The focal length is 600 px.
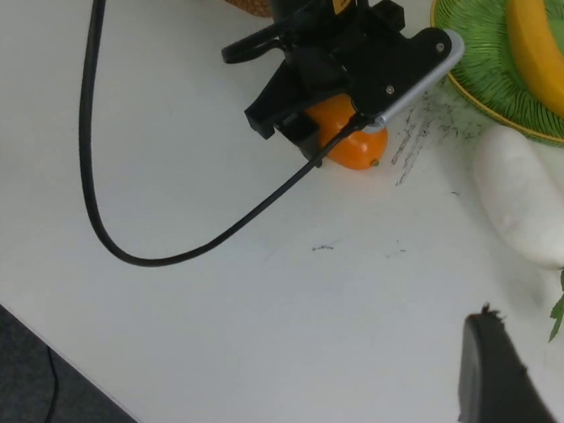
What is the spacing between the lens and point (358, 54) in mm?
401

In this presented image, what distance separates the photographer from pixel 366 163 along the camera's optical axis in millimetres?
490

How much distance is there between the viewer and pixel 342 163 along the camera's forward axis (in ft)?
1.643

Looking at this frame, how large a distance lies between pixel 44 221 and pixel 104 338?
0.120 m

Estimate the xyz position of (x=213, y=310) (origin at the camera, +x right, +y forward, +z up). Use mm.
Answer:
(-52, 462, -75)

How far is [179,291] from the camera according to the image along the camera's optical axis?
1.546 feet

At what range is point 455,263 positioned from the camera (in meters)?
0.466

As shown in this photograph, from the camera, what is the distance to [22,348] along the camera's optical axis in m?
1.341

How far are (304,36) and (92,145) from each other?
24.1cm

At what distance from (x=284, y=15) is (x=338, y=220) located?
17.4cm

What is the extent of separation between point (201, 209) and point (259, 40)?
15.9 cm

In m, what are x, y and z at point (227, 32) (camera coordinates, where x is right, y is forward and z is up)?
(-0.053, 0.602, 0.177)

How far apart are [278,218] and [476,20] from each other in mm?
280

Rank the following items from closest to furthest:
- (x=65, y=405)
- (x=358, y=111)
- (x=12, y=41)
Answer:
(x=358, y=111)
(x=12, y=41)
(x=65, y=405)

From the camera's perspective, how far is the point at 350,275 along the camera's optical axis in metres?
0.467

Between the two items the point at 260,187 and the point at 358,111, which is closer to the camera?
the point at 358,111

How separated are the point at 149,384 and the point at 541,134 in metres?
0.375

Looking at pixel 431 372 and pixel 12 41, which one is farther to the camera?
pixel 12 41

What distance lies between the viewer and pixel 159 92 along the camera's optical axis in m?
0.570

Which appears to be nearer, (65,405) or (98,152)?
(98,152)

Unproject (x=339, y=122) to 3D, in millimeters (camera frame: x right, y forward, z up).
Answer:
(43, 449, 66)

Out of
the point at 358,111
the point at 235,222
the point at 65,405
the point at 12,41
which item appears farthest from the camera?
the point at 65,405

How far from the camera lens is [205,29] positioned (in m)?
0.605
